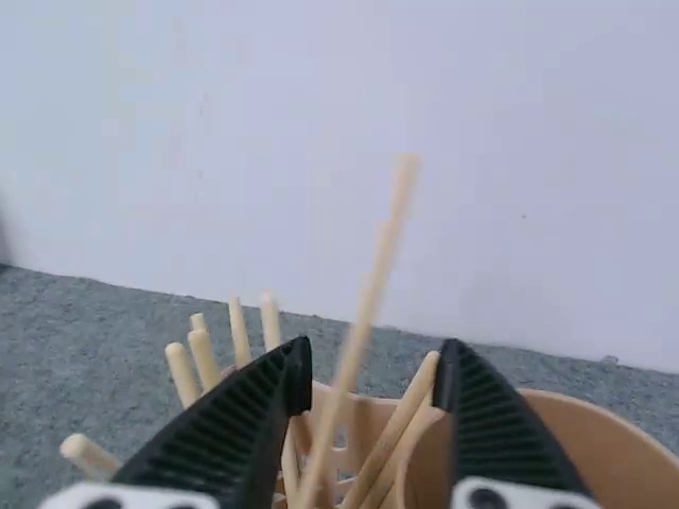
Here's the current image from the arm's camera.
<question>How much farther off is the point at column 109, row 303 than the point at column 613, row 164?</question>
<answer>88 millimeters.</answer>
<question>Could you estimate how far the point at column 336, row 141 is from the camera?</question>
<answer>372 millimeters.</answer>
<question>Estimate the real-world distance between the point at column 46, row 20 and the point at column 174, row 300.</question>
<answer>240 millimeters.</answer>
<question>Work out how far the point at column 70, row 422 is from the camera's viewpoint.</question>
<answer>331 millimeters.</answer>
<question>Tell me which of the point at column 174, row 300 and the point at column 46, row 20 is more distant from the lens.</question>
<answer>The point at column 174, row 300.</answer>
